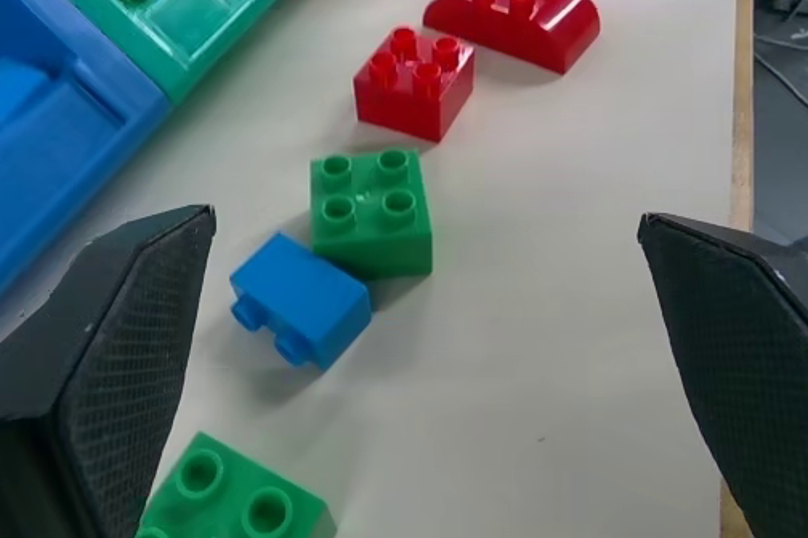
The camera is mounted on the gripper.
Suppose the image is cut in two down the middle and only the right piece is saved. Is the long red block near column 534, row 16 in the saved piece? Yes
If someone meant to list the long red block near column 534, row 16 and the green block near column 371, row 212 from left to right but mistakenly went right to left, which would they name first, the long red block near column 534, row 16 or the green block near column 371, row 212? The long red block
